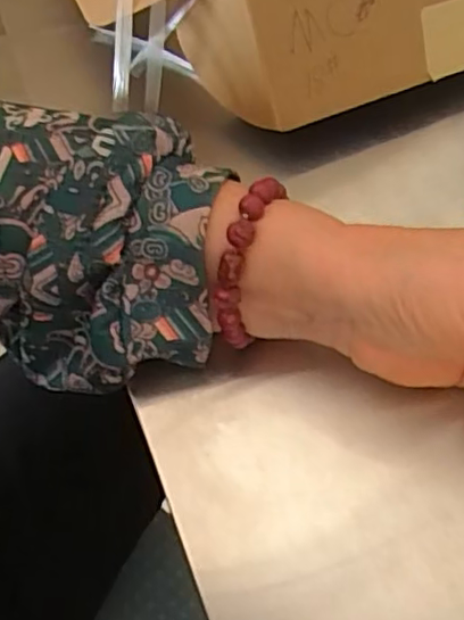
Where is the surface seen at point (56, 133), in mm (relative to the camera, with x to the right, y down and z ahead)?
(-74, -76, 292)

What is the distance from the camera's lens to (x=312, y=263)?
25.5 cm

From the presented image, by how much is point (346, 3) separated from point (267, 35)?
43 millimetres

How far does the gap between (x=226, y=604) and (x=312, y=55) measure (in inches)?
10.05

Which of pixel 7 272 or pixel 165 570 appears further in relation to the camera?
pixel 165 570

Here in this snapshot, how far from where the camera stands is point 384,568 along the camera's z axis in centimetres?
26.5

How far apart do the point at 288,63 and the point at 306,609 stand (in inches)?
9.90

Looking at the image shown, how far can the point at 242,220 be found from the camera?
0.863 feet

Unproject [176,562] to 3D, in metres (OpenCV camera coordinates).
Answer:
(-0.043, 0.209, 0.590)

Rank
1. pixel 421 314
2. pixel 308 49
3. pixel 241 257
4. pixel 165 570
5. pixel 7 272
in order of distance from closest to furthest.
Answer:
pixel 421 314 < pixel 241 257 < pixel 7 272 < pixel 308 49 < pixel 165 570

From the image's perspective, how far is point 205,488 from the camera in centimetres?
28.6

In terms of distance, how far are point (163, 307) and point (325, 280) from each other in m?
0.071

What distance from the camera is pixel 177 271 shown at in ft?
0.900

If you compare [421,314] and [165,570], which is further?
[165,570]

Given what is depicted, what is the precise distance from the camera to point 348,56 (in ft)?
1.126

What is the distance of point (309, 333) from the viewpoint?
0.274m

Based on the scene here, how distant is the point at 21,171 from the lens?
28.8cm

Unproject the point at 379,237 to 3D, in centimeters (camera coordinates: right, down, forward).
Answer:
(5.6, -2.8, 25.0)

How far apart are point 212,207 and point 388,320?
0.083 meters

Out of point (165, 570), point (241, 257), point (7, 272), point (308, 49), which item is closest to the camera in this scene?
point (241, 257)

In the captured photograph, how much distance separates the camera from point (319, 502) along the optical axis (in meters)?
0.279

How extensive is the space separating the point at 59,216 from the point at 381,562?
187 millimetres

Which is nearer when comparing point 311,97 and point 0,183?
point 0,183
